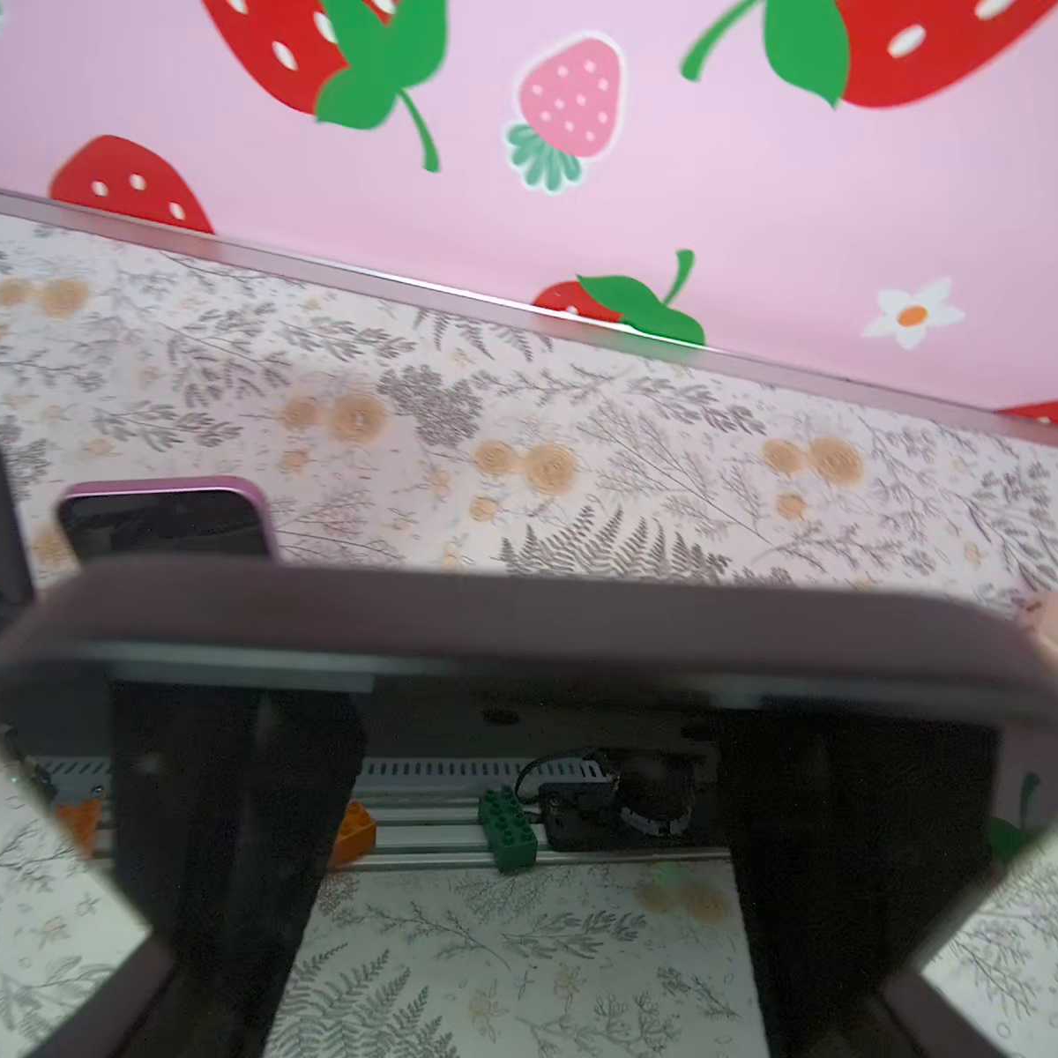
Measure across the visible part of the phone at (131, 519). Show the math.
True span: about 7.2 cm
Edge pixels: (57, 521), (269, 517)
Apparent span = sqrt((269 - 57)^2 + (521 - 517)^2) = 212 px
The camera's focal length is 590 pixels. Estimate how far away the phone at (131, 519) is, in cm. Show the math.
Distance = focal length * true span / apparent span = 590 * 7.2 / 212 = 20.0 cm
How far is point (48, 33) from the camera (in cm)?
41.2
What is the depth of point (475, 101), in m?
0.38
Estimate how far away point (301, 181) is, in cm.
46.4
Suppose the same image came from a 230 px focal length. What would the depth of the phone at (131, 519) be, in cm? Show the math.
Distance = focal length * true span / apparent span = 230 * 7.2 / 212 = 7.8 cm
